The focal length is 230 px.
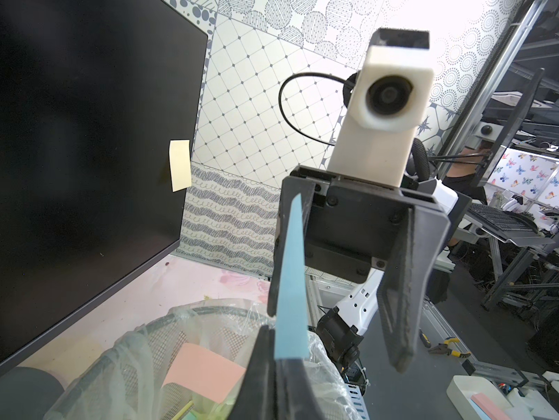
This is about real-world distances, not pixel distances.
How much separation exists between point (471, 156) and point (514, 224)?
0.802 feet

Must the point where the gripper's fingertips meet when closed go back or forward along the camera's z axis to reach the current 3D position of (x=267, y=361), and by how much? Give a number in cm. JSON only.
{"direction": "back", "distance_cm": 2.2}

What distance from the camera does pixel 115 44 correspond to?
0.738 ft

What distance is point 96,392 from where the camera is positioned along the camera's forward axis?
0.559 feet

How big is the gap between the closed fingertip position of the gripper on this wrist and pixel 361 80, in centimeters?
13.8

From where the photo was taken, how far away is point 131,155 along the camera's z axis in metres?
0.289

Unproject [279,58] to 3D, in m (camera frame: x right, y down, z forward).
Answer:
(0.000, -0.337, 0.551)

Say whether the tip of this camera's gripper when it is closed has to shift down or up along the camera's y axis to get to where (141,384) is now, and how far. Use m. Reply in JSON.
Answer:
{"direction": "down", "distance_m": 0.098}

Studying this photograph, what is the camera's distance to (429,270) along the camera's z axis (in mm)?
114

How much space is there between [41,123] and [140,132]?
0.109m

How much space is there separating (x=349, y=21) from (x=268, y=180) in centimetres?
40.1

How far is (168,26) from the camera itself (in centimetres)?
27.9

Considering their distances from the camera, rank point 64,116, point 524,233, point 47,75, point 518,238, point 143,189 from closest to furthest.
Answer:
point 47,75 < point 64,116 < point 143,189 < point 518,238 < point 524,233

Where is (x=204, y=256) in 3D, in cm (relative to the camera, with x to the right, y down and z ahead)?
(-25.3, 14.4, 78.7)

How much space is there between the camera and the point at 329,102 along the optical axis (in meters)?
0.595

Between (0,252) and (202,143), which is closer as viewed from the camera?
(0,252)

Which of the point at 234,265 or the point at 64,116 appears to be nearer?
the point at 64,116

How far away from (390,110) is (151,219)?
0.358 metres

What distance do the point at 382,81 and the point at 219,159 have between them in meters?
0.567

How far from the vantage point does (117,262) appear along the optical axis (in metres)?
0.327

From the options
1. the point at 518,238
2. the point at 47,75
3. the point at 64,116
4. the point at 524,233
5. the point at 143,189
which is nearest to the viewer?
the point at 47,75

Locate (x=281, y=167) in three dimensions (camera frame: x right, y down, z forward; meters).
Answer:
(0.005, -0.113, 0.663)

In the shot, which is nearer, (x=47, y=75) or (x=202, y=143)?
(x=47, y=75)

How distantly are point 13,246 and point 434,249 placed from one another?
0.318 meters

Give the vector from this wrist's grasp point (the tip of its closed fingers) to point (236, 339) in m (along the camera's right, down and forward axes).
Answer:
(-0.044, 0.081, 0.158)

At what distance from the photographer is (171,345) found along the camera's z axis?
0.228m

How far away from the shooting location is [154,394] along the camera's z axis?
23.6 cm
